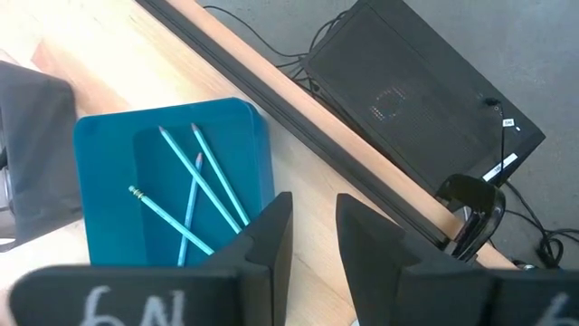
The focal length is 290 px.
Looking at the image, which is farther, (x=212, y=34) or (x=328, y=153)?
(x=212, y=34)

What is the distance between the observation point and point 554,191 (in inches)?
38.56

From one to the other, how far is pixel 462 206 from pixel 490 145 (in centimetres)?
39.1

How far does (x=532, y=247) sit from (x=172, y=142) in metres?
1.219

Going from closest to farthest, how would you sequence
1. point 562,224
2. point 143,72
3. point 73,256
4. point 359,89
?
point 143,72, point 73,256, point 359,89, point 562,224

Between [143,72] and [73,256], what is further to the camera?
[73,256]

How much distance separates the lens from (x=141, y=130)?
337 mm

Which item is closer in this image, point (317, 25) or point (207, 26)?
point (207, 26)

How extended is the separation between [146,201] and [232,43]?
19.8 centimetres

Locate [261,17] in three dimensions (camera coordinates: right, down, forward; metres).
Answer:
(-0.109, -0.574, 1.160)

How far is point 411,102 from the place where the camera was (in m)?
0.613

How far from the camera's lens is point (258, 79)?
29.6 centimetres

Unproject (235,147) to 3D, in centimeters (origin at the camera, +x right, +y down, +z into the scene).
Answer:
(-5.7, -1.7, 31.9)

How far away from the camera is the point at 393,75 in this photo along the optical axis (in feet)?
2.023

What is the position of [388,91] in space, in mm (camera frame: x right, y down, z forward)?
(213, -151, 621)

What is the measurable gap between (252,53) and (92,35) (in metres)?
0.206

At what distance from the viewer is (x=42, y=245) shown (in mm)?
392

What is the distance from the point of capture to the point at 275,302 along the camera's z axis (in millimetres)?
64

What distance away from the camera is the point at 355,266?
0.088 meters

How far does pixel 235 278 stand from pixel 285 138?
277mm

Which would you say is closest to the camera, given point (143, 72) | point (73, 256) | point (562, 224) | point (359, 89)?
point (143, 72)

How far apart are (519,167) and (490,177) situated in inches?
22.16

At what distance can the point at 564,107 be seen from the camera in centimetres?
96.2
